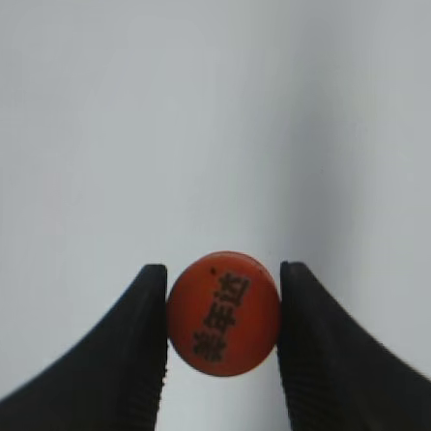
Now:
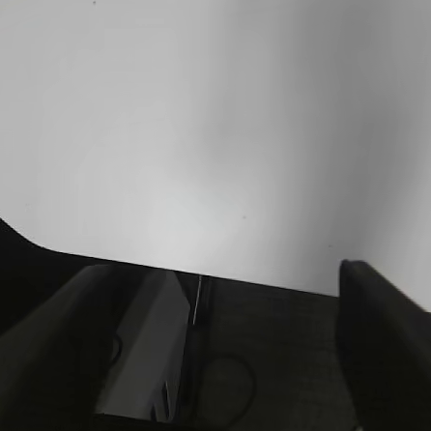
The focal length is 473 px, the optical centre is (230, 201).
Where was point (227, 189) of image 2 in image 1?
out of view
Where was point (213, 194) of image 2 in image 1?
out of view
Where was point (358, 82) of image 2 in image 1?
out of view
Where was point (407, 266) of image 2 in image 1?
out of view
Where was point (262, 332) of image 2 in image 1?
out of view
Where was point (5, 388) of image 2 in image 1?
on the gripper
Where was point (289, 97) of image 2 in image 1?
out of view
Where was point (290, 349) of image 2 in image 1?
out of view
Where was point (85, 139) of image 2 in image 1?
out of view
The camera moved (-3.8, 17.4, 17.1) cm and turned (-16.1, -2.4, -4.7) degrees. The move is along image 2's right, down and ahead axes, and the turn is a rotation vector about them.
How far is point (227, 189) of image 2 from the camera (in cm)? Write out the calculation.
In image 1: out of view, so can't triangulate
Depth: about 28.8 cm
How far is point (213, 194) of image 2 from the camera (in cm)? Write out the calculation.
In image 1: out of view, so can't triangulate
Depth: about 29.0 cm
